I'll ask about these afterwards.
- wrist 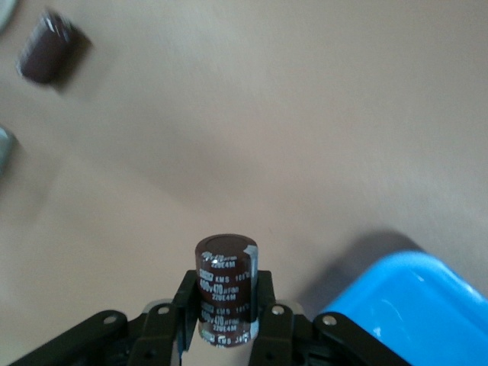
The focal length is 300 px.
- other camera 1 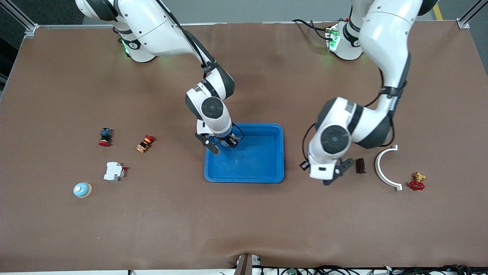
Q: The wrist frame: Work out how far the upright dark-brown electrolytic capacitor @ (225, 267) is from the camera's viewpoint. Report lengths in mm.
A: 127 millimetres
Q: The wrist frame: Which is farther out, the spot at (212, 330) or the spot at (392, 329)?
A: the spot at (392, 329)
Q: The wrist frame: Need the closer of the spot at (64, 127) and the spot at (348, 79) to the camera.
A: the spot at (348, 79)
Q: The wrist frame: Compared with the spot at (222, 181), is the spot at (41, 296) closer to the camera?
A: no
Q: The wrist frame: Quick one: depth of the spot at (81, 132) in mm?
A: 291 millimetres
